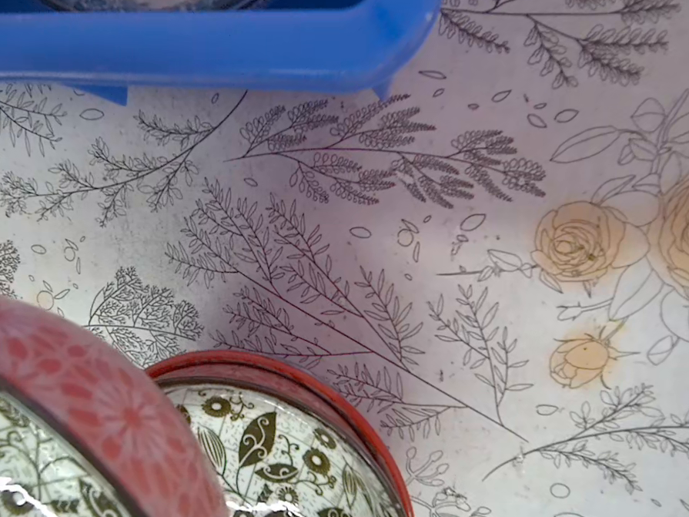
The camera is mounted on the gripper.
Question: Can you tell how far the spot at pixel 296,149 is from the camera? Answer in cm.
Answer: 20.8

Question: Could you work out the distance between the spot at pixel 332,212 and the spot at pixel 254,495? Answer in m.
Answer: 0.109

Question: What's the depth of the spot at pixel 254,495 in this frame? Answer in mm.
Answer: 196

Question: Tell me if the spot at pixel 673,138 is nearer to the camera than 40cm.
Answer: yes

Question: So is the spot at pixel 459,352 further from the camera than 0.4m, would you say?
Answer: no

